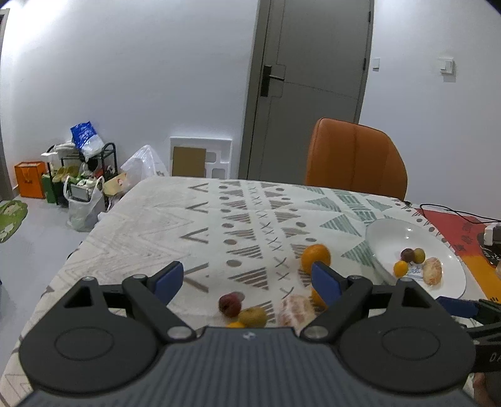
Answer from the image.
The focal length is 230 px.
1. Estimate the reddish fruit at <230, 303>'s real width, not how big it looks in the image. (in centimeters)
2.3cm
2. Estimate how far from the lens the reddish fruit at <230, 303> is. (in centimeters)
21.9cm
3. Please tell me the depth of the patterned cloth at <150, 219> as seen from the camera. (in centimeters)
35.5cm
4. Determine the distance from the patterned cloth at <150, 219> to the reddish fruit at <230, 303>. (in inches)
8.3in
